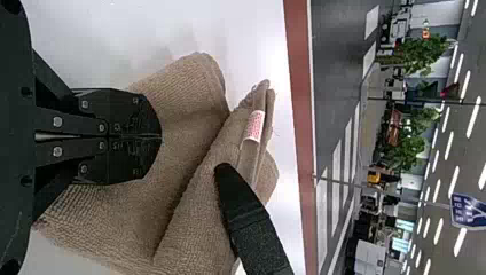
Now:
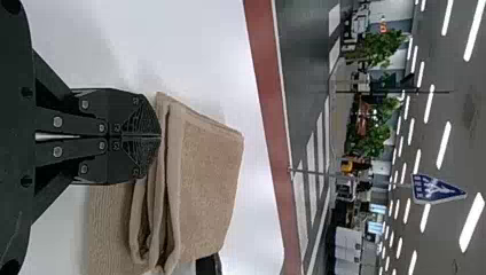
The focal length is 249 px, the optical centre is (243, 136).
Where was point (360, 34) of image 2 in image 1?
[399, 39]
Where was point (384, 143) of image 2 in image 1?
[417, 156]
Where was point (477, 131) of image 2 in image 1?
out of view
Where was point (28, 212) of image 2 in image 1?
on the gripper
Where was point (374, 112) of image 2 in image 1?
[407, 122]
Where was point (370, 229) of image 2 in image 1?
[395, 246]
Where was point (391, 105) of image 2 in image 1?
[428, 116]
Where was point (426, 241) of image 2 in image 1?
[459, 266]
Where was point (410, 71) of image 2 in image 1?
[454, 80]
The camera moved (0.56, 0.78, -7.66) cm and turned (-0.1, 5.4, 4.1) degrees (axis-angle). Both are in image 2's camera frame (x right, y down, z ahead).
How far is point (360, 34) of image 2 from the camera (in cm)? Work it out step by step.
Match in image 1: (399, 39)
Lens distortion: small
Without the rotation = (399, 39) rotated by (0.1, -5.4, -4.1) degrees = (361, 34)
Shift in x = 361 - 360 = 1 px, too small to triangulate
Depth by eye ≈ 783.8 cm
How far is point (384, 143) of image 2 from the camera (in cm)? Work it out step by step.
Match in image 1: (417, 156)
Lens distortion: small
Without the rotation = (417, 156) rotated by (0.1, -5.4, -4.1) degrees = (385, 143)
Shift in x = 385 - 384 = 1 px, too small to triangulate
Depth by eye ≈ 860.1 cm
